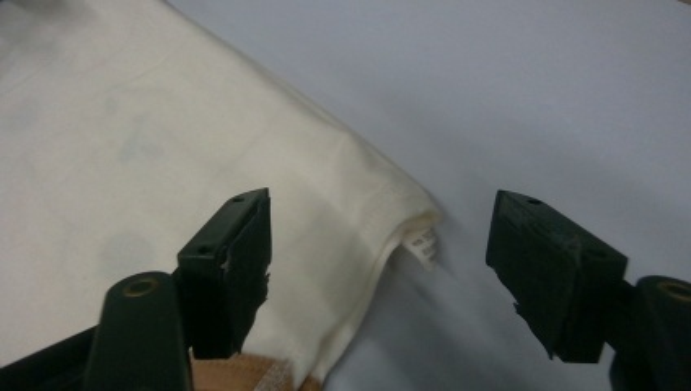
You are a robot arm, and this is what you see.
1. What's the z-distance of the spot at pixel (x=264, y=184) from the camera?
147 millimetres
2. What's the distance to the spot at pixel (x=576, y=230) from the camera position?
74 millimetres
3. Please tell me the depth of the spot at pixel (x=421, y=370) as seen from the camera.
112 millimetres
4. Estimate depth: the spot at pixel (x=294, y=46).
179 millimetres
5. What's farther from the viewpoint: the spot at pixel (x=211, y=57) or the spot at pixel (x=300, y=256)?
the spot at pixel (x=211, y=57)
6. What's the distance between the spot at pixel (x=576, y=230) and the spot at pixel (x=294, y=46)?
153 millimetres
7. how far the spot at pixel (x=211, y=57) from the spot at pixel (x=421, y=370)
174 millimetres
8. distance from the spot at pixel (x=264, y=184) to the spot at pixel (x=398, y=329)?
77 millimetres
